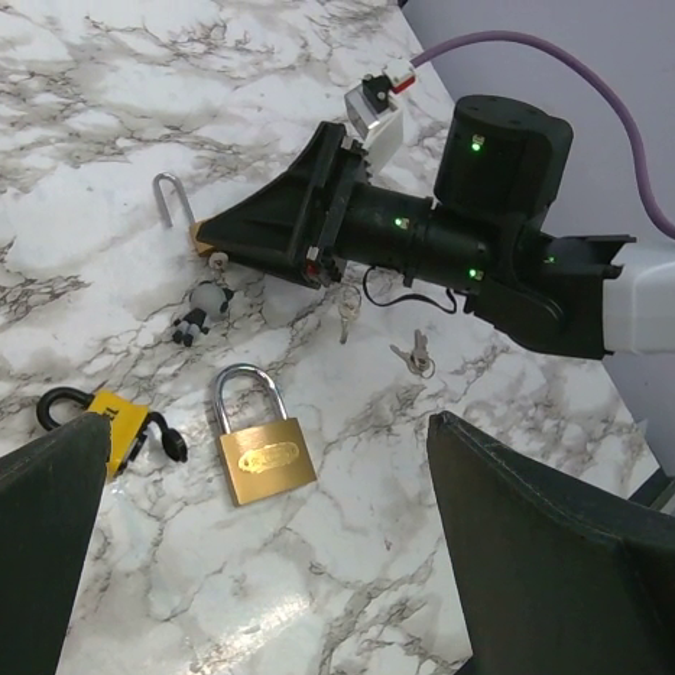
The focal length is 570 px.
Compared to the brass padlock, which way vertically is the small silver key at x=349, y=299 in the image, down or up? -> up
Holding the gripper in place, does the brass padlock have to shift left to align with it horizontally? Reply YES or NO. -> NO
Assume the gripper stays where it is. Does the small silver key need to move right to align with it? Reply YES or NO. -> NO
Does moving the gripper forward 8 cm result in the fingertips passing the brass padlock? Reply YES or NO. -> NO
